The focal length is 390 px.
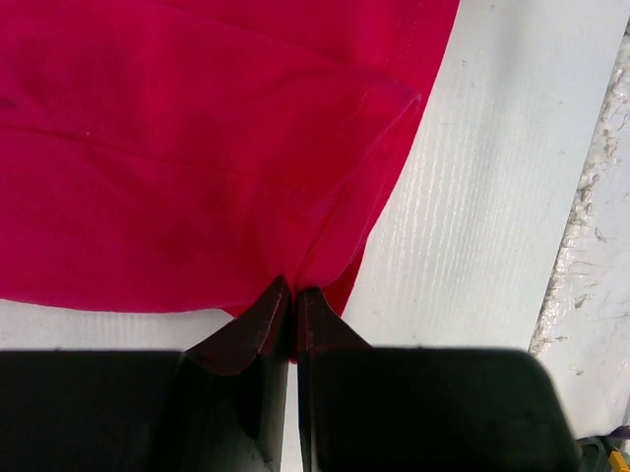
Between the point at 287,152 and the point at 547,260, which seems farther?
the point at 547,260

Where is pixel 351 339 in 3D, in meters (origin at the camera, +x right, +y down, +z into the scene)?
(0.009, 0.022, 0.087)

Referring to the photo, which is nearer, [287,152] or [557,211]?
[287,152]

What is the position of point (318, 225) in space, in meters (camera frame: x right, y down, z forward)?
(0.003, -0.007, 0.155)

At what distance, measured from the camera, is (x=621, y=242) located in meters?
0.227

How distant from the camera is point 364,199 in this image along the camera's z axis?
6.50 inches

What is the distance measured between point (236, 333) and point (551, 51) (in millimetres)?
192

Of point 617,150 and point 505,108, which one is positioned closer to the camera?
point 505,108

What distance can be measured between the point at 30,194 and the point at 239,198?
2.96 inches

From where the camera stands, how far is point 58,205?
0.463 ft

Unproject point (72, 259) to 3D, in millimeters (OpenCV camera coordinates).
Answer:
(-92, 7, 147)

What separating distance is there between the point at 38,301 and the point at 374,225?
0.461 feet

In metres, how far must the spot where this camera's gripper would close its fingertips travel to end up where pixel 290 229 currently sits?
0.023

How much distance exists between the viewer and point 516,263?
8.17 inches

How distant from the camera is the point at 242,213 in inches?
6.16

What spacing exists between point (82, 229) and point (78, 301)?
0.029m

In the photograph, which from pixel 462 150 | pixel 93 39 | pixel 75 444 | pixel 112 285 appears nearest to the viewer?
pixel 75 444

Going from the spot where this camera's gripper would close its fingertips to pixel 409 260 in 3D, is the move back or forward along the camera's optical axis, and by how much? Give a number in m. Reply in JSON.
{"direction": "forward", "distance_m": 0.038}

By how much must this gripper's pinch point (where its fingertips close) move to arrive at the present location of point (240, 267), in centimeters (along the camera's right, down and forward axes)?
(-2.4, -0.6, 1.1)

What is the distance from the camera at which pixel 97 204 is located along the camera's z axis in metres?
0.145

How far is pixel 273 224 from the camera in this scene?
15.7cm

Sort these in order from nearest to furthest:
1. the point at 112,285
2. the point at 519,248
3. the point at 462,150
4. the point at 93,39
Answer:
the point at 93,39 → the point at 112,285 → the point at 462,150 → the point at 519,248

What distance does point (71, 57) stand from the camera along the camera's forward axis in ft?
0.425

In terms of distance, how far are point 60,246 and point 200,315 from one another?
2.39 inches

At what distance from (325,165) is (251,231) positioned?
0.132 ft

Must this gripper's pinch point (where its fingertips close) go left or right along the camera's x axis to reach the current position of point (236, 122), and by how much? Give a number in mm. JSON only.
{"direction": "left", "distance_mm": 23}

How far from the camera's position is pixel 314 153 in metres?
0.156
